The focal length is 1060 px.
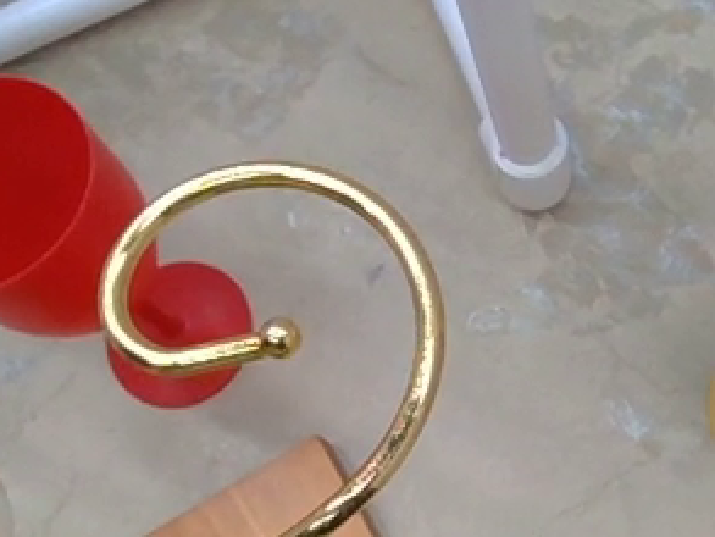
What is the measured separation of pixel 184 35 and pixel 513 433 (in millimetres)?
279

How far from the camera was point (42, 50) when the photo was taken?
0.61m

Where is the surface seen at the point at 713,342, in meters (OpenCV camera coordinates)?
(0.161, 0.033, 0.463)

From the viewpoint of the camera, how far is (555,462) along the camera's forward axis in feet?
1.52

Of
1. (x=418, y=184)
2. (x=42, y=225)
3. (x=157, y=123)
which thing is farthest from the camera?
(x=157, y=123)

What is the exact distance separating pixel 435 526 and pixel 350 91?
22.5cm

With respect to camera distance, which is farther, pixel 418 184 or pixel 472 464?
pixel 418 184

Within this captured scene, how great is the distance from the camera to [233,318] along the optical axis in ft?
1.71

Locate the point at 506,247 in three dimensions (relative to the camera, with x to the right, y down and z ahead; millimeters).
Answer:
(72, -9, 504)

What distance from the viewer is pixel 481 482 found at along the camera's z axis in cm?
46.8

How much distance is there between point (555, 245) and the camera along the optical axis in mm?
499

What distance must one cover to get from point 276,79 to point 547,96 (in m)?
0.19

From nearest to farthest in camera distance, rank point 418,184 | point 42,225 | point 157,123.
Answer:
point 42,225
point 418,184
point 157,123

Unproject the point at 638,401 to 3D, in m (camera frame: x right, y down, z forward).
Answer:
(0.126, 0.059, 0.463)

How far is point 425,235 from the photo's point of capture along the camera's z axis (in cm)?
51.7

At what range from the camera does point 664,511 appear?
1.453 feet

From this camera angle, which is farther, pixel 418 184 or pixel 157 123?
pixel 157 123

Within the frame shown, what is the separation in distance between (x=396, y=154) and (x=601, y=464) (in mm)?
184

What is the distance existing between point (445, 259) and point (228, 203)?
0.12 meters

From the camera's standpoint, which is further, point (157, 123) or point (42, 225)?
point (157, 123)

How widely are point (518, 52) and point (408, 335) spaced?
163mm

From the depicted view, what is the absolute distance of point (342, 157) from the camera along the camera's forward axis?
542 millimetres

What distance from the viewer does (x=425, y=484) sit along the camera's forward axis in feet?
1.55
